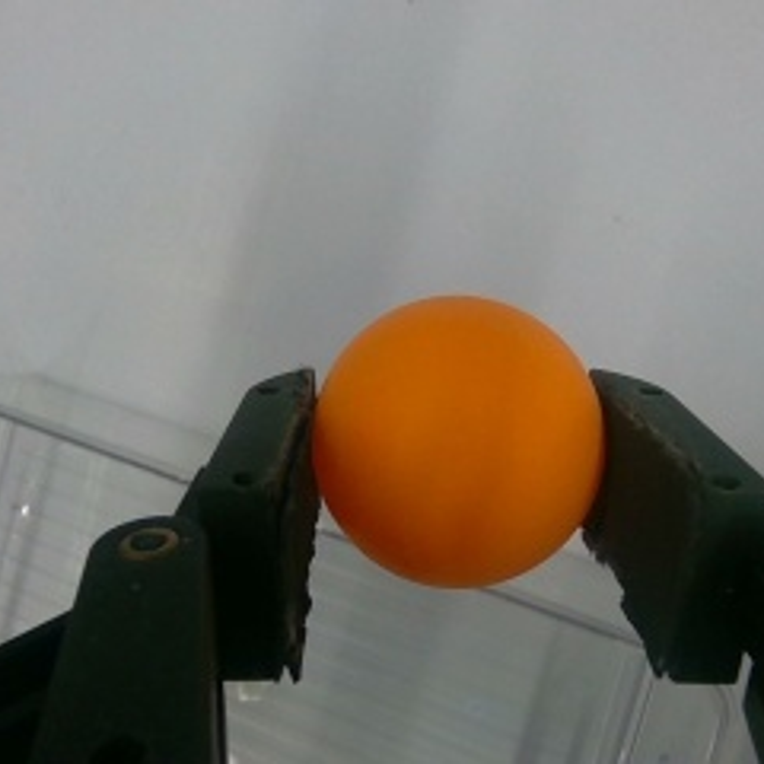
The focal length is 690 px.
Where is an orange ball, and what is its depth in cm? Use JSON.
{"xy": [459, 415], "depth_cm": 7.2}
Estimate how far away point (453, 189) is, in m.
0.228
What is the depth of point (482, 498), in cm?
7.2
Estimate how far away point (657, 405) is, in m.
0.078
